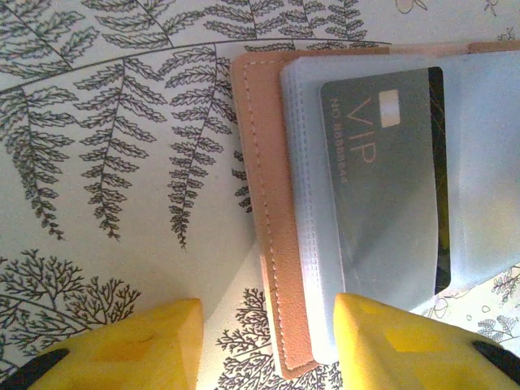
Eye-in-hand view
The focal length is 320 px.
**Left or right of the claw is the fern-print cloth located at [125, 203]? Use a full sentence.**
With respect to the fingers, the fern-print cloth located at [125, 203] is located on the left.

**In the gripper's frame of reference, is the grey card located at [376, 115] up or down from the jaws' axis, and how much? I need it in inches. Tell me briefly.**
Move 2.0 in up.

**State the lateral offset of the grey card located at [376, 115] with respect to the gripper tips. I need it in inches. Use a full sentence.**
The lateral offset of the grey card located at [376, 115] from the gripper fingertips is 1.3 in to the right.

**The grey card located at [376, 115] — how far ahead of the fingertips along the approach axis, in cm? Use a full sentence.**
Along the tool axis, the grey card located at [376, 115] sits beyond the tool tip by 2.9 cm.

